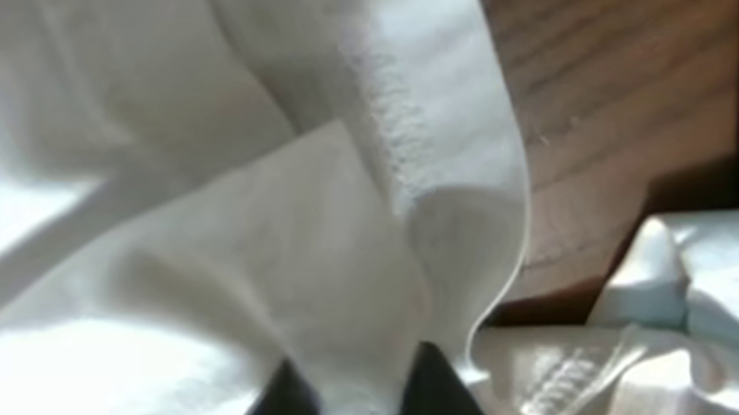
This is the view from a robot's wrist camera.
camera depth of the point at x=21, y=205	9 centimetres
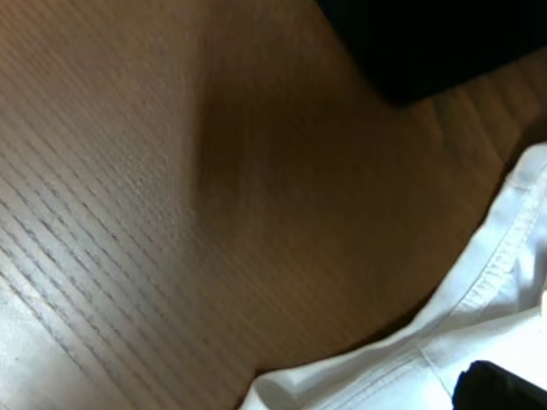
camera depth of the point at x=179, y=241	21 centimetres
